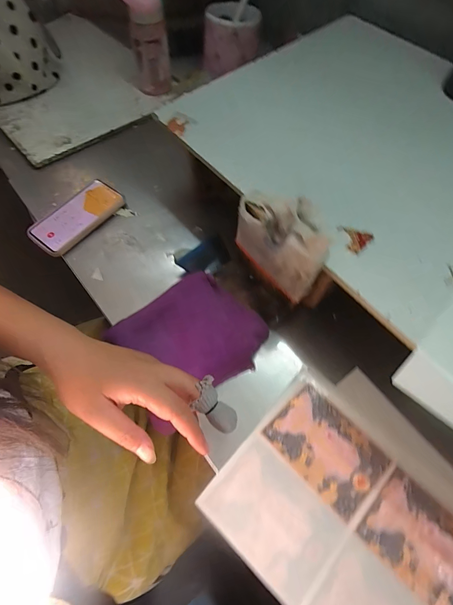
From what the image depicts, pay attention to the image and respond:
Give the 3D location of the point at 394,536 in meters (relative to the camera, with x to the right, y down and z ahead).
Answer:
(0.186, 0.261, 0.347)

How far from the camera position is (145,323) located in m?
0.415

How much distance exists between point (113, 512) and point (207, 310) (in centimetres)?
29.1

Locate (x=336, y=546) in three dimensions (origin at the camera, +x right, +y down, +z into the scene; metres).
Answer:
(0.120, 0.268, 0.338)

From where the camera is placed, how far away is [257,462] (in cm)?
37.1

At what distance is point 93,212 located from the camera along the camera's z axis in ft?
1.738

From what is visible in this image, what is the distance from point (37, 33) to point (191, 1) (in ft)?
0.956

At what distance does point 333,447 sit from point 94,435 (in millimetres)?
307

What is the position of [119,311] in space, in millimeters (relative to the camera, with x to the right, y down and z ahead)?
(-171, 16, 486)

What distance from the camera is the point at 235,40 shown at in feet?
1.987

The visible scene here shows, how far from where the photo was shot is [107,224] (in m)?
0.530

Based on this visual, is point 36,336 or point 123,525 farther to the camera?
point 123,525

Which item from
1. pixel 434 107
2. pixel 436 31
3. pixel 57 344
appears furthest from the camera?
pixel 436 31

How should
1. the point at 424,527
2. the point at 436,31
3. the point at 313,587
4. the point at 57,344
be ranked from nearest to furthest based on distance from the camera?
the point at 57,344
the point at 313,587
the point at 424,527
the point at 436,31

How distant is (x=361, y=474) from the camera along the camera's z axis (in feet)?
1.225

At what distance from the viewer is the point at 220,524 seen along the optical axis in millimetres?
340

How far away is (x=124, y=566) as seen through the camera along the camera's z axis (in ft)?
1.241

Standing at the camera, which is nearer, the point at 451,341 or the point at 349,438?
the point at 451,341

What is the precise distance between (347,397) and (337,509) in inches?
5.19

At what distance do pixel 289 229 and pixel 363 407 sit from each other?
24.8cm

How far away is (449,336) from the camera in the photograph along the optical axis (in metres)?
0.329

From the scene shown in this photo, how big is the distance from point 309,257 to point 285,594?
1.144 ft

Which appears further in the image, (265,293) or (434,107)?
(434,107)
